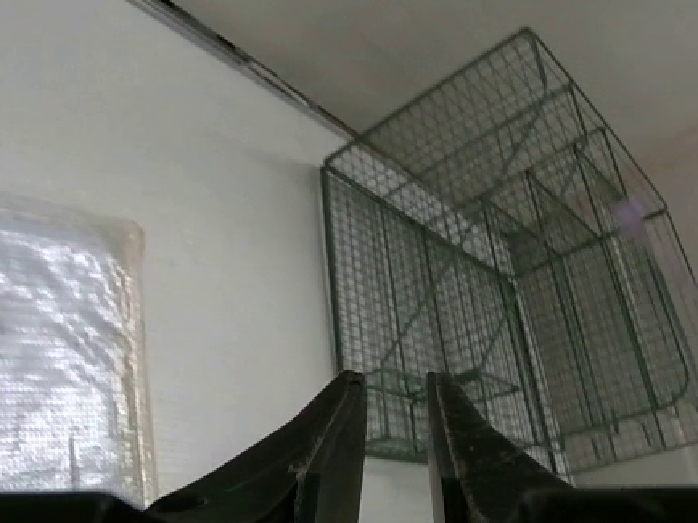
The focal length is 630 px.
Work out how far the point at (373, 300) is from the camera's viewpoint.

63.8 cm.

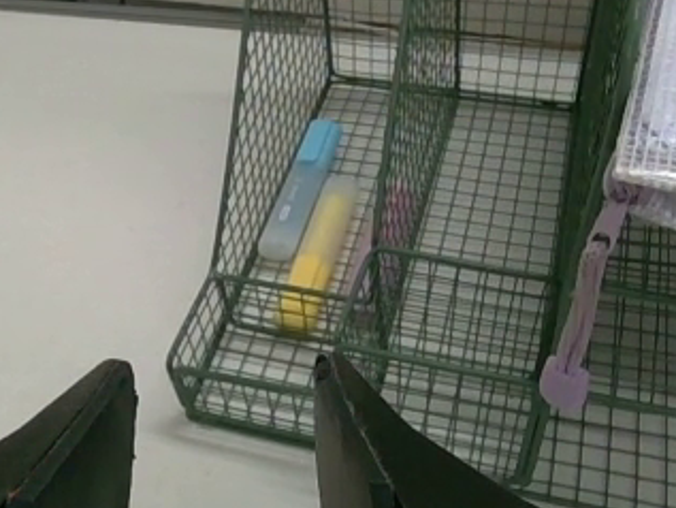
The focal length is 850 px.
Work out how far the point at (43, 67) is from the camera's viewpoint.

68.4 cm.

